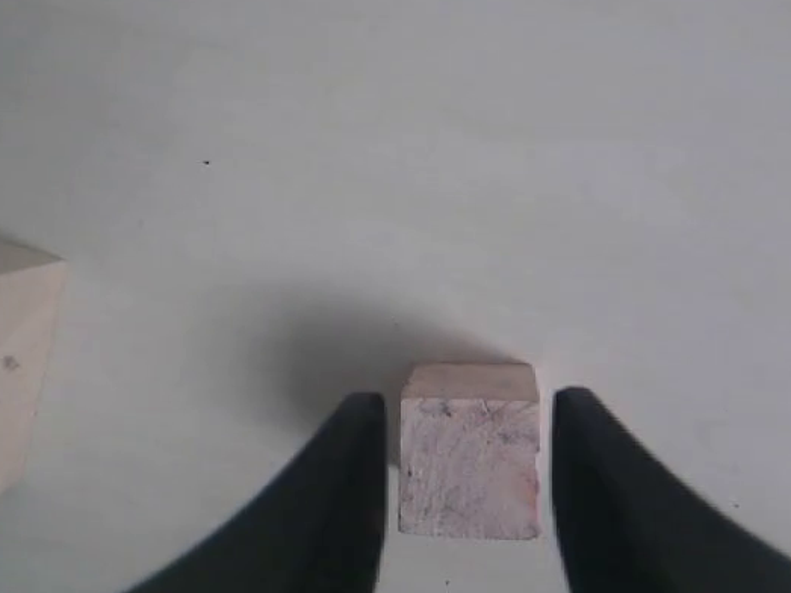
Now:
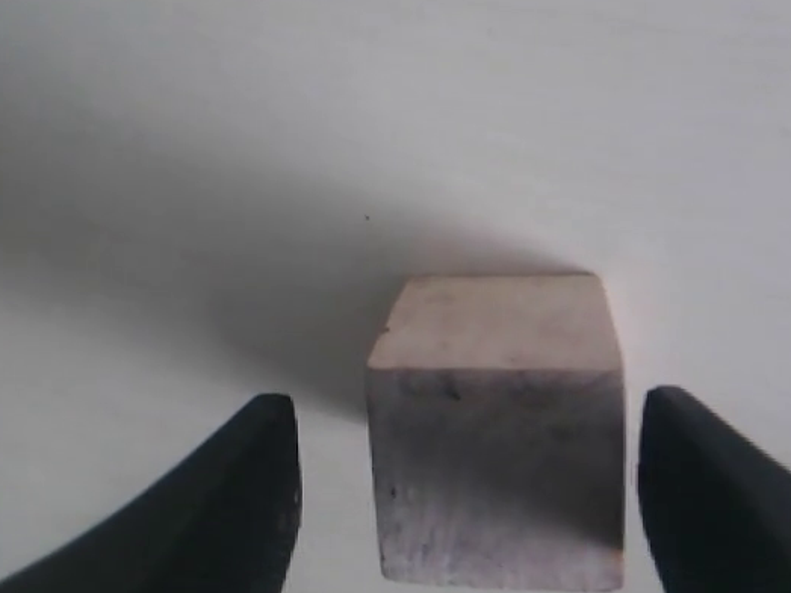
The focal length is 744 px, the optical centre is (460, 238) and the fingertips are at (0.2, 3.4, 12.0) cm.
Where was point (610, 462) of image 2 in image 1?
[531, 455]
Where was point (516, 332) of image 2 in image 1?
[482, 386]
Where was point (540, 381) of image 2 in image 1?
[495, 407]
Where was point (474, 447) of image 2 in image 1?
[457, 445]
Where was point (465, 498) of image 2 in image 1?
[450, 477]
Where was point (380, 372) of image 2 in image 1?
[408, 400]
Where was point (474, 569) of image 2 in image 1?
[453, 524]
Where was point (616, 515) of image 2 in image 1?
[534, 489]
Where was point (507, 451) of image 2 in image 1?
[475, 448]
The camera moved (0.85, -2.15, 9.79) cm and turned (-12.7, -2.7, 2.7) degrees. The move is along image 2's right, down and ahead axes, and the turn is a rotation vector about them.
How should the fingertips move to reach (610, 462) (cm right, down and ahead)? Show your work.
Match in image 1: (531, 455)
Lens distortion: small
Without the rotation = (531, 455) rotated by (12.7, 2.7, -2.7) degrees = (569, 281)
Disparity in y = 281 - 462 = -181 px
Pixels from centre = 281 - 238 = 43 px
Depth = (focal length · move down - pixels from centre · move ahead) / disparity = (744 · (-2.15) - 43 · 9.79) / (-181) = (-1599.6 - 420.97) / (-181) = -2020.57 / (-181) = 11.2 cm
Right of the camera = (x - centre x) · depth / focal length = (610 - 460) · 11.2 / 744 = 2.3 cm
Down from the camera = (y - centre y) · depth / focal length = (462 - 238) · 11.2 / 744 = 3.4 cm
From the fingertips = (right, down, depth) - fingertips = (2.3, 3.4, 11.2) - (0.2, 3.4, 12.0) = (2.1, 0.0, -0.8) cm
Between the fingers? maybe
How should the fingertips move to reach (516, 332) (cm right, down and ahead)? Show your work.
Match in image 1: (482, 386)
Lens distortion: small
Without the rotation = (482, 386) rotated by (12.7, 2.7, -2.7) degrees = (520, 217)
Disparity in y = 217 - 332 = -115 px
Pixels from centre = 217 - 238 = -21 px
Depth = (focal length · move down - pixels from centre · move ahead) / disparity = (744 · (-2.15) - (-21) · 9.79) / (-115) = (-1599.6 - (-205.59)) / (-115) = -1394.01 / (-115) = 12.1 cm
Right of the camera = (x - centre x) · depth / focal length = (516 - 460) · 12.1 / 744 = 0.9 cm
Down from the camera = (y - centre y) · depth / focal length = (332 - 238) · 12.1 / 744 = 1.5 cm
From the fingertips = (right, down, depth) - fingertips = (0.9, 1.5, 12.1) - (0.2, 3.4, 12.0) = (0.7, -1.9, 0.1) cm
Between the fingers? maybe
